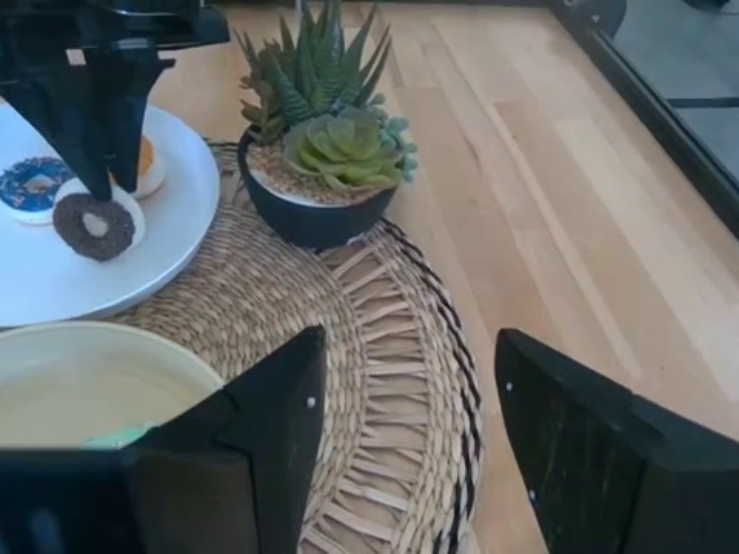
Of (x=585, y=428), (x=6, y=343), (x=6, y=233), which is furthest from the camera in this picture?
(x=6, y=233)

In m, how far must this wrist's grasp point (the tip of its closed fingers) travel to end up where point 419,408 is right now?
0.18

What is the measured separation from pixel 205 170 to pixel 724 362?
0.37 m

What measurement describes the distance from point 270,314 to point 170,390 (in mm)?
73

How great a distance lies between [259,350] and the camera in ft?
0.95

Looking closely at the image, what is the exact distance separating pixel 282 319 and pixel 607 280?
0.23 meters

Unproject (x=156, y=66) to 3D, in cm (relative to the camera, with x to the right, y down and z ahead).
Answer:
(-11.6, -11.4, 26.9)

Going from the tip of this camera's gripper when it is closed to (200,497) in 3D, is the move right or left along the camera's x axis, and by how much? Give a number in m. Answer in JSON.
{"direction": "left", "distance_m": 0.026}

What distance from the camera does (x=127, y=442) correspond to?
0.22 meters

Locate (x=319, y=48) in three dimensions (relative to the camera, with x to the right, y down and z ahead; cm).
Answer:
(-2.9, -13.3, 29.0)

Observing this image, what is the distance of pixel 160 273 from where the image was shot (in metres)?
0.30

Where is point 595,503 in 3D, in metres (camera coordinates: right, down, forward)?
(0.031, 0.032, 0.069)

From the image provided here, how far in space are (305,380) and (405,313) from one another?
0.778 ft

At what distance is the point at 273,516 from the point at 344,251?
0.910ft

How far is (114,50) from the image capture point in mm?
258

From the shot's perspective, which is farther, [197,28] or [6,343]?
[197,28]

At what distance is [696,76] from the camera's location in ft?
7.22

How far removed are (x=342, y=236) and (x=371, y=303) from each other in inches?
1.83

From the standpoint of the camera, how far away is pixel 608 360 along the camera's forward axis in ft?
1.05

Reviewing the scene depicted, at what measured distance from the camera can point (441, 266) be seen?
347 mm

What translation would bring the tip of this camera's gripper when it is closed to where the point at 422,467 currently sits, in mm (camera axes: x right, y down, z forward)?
(17, 81, 154)

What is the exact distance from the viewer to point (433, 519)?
0.814 ft

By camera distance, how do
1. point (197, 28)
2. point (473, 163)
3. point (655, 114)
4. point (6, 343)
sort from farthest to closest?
point (655, 114) > point (473, 163) > point (197, 28) > point (6, 343)

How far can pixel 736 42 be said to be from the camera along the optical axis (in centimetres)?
244.9

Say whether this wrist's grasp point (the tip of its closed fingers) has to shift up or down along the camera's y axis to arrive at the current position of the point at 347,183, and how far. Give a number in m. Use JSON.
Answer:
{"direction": "up", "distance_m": 0.070}

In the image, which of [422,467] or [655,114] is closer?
[422,467]

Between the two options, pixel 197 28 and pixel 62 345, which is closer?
pixel 62 345
